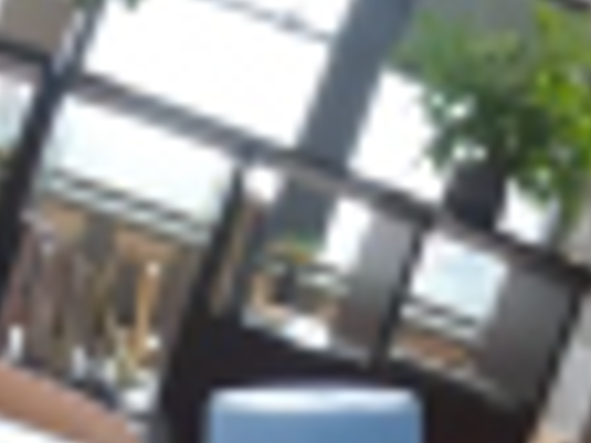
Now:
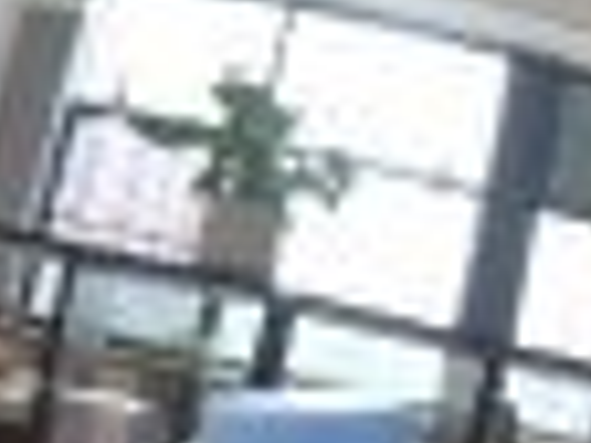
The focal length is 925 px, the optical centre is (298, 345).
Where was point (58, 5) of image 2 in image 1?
out of view
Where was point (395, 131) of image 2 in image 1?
out of view
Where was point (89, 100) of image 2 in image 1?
out of view
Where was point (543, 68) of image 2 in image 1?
out of view
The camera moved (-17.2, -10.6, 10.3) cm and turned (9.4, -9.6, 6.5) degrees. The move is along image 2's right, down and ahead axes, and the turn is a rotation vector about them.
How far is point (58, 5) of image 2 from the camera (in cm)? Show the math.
In image 1: out of view, so can't triangulate
Depth by eye ≈ 613.0 cm
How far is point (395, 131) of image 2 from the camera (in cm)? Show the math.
In image 1: out of view, so can't triangulate
Depth by eye ≈ 624.0 cm
